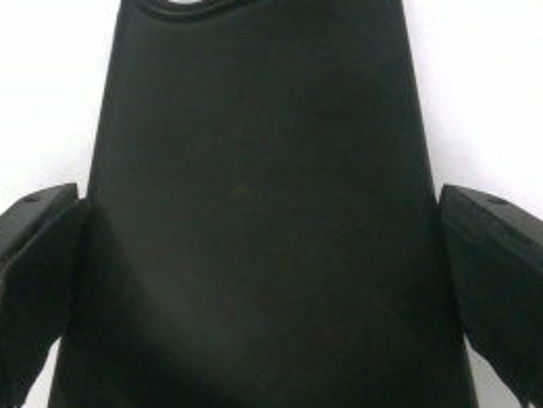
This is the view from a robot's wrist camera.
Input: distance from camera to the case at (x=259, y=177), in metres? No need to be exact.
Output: Somewhere near 0.10 metres.
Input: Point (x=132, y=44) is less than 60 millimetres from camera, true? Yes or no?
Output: No
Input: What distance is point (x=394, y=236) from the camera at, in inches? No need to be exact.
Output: Somewhere near 4 inches.
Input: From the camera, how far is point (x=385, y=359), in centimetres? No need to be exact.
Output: About 9 centimetres from the camera.
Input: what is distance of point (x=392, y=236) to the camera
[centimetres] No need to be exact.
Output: Around 10 centimetres.
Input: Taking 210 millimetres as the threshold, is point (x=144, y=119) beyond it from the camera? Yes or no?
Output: No
